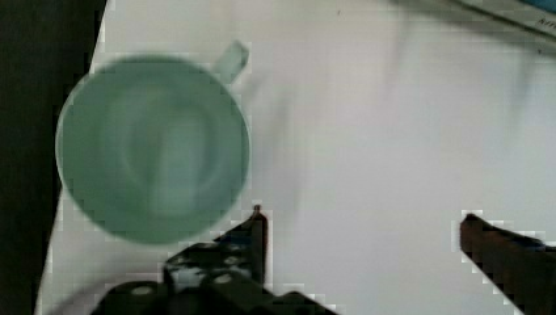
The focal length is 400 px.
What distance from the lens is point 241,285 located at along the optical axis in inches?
3.89

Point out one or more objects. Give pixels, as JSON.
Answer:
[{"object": "mug", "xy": [154, 148]}]

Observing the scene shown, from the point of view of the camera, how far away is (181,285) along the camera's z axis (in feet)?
0.335
